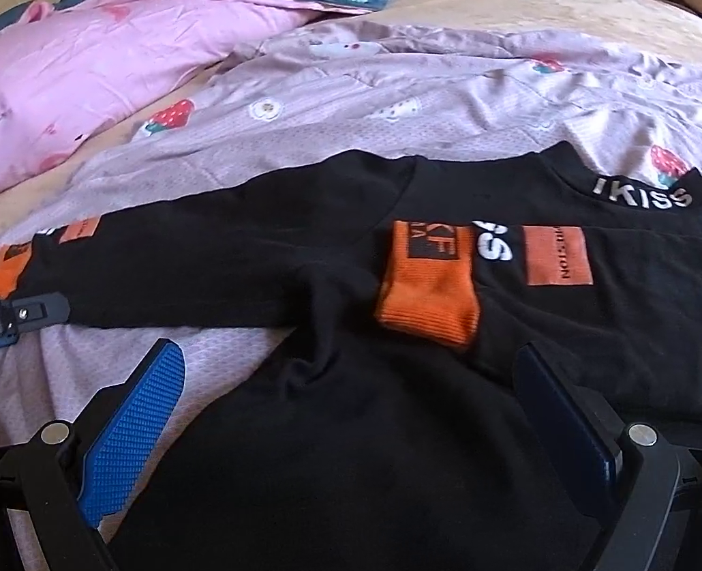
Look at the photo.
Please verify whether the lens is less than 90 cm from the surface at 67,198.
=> yes
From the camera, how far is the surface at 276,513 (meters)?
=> 0.156 m
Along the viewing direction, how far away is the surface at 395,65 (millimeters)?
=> 481 mm
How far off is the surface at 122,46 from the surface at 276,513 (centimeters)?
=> 64.1 cm
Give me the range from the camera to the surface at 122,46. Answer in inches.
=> 19.2 in
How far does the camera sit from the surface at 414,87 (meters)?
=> 0.430 m
